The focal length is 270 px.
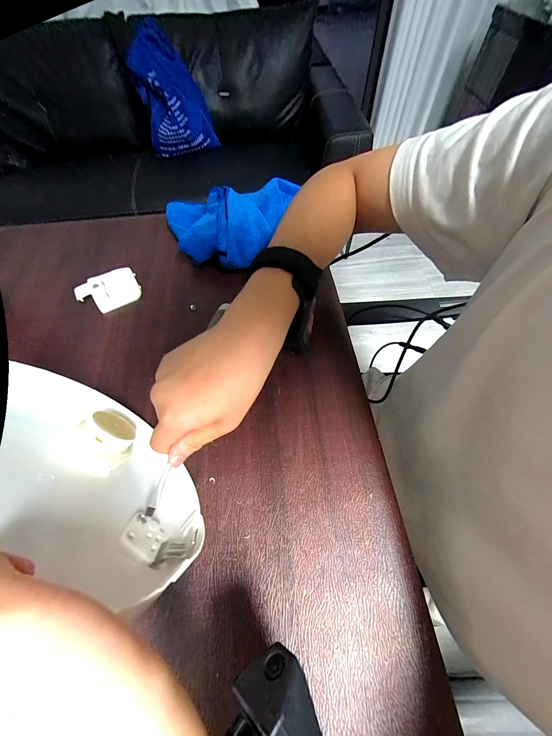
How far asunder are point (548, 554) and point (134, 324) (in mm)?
444

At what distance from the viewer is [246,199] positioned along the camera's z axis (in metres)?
0.42

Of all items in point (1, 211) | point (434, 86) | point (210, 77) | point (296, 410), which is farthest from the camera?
point (434, 86)

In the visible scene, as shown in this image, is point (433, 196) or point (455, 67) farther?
point (455, 67)

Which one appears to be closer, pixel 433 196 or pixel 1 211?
pixel 433 196

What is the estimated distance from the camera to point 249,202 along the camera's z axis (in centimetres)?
41.3

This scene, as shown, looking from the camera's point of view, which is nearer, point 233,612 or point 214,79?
point 233,612

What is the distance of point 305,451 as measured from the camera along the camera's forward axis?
27.8cm

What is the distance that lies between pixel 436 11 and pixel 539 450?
2.17 metres

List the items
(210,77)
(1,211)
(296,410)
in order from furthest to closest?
(1,211)
(210,77)
(296,410)

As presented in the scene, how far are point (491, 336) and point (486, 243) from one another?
0.08 m

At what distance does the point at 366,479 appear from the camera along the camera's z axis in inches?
10.33

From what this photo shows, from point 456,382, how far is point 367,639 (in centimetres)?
22.1

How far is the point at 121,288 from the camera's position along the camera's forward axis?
39.3cm

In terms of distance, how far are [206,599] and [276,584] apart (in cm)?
5.9

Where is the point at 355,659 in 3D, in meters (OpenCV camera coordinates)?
(0.060, 0.218, 0.203)

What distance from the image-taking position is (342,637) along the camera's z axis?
8.25 inches

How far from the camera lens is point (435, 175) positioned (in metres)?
0.22

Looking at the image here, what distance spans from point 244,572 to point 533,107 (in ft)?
1.31

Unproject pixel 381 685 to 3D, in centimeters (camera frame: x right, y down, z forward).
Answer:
(7.7, 23.0, 19.6)

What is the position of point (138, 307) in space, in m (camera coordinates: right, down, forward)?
(-0.196, -0.086, 0.386)

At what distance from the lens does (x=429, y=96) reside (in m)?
1.54

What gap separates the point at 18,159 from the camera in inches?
47.65
